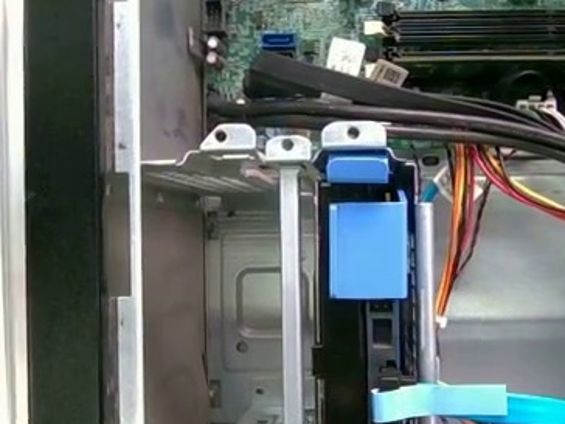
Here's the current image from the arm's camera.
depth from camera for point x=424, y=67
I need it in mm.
The estimated depth of point x=424, y=67 from the camera is 282 millimeters.
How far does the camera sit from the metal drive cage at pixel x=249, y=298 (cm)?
The range from the camera to the metal drive cage at pixel x=249, y=298 is 32.3 centimeters.
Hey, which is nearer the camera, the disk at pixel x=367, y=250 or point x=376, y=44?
Of the disk at pixel x=367, y=250 and point x=376, y=44, the one in front from the camera's view is the disk at pixel x=367, y=250.
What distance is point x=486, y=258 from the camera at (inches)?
Relative to the camera, point x=486, y=258 sits at a depth of 12.2 inches.
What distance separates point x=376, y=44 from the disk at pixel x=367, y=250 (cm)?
A string stretched from point x=376, y=44 to the disk at pixel x=367, y=250 would measure 16.8 centimeters.
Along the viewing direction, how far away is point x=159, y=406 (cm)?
The camera sees point x=159, y=406 at a depth of 23.5 centimeters.
